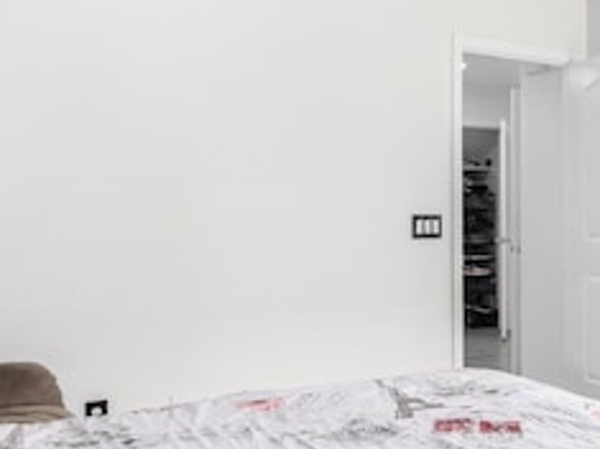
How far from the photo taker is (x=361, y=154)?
351 centimetres

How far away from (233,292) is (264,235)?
268 mm

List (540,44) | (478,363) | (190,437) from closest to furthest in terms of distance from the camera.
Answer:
(190,437) → (540,44) → (478,363)

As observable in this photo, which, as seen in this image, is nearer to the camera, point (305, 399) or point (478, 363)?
point (305, 399)

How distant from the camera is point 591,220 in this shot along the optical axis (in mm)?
3865

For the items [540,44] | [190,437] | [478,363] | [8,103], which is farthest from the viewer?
[478,363]

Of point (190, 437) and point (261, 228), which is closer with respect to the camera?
point (190, 437)

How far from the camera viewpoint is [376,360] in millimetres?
3540

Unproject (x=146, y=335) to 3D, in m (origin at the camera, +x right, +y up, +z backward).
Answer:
(-0.57, -0.44, -3.20)

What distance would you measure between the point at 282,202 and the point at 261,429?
1641mm

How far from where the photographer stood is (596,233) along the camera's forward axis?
382 centimetres

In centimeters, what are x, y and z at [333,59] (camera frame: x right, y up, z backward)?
(17, 75, -346)

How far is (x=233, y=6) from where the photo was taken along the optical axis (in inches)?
131

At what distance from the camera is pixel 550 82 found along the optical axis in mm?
4407

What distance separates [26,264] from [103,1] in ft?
3.44

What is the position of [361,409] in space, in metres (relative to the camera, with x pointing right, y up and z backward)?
(0.17, -0.48, -1.96)

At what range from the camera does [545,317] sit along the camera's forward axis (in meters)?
4.57

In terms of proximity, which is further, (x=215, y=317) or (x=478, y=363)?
(x=478, y=363)

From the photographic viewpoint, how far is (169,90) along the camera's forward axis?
127 inches

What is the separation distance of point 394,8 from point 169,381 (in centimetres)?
195

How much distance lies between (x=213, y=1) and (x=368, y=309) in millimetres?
1524

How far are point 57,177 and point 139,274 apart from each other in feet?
1.56

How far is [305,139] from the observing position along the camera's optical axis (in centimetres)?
342
